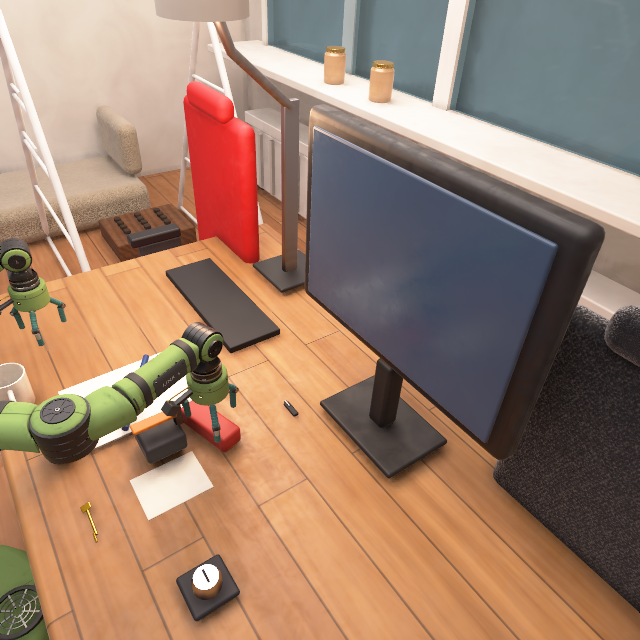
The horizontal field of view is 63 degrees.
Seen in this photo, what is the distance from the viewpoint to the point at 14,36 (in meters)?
3.28

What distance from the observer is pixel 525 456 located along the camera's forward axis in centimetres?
102.4

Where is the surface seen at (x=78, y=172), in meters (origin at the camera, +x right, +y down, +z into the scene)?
(-1.680, -1.026, 3.615)

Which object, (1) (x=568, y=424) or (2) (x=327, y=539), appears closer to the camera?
(1) (x=568, y=424)

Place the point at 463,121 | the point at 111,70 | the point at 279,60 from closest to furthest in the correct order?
the point at 463,121 < the point at 279,60 < the point at 111,70

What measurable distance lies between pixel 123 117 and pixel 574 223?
11.908 feet

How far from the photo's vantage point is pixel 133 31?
365.0 cm

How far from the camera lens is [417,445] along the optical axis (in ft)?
3.81

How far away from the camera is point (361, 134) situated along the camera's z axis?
0.91 metres

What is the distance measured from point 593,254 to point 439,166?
263 mm

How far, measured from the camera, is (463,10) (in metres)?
2.32

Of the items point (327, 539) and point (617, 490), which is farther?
point (327, 539)

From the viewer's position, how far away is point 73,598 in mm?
899

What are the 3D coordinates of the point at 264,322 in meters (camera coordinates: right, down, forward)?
(-0.160, 0.007, 1.497)

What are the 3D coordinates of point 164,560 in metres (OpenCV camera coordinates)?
(-0.287, 0.443, 0.958)

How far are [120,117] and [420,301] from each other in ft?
10.81

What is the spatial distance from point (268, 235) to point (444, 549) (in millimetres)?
1294

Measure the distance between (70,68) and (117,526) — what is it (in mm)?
3558

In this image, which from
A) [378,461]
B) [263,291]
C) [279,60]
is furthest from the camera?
[279,60]

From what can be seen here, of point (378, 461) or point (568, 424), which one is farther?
point (378, 461)

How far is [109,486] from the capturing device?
107.6cm

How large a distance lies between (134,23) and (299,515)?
12.417 ft

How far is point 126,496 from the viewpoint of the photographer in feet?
3.48
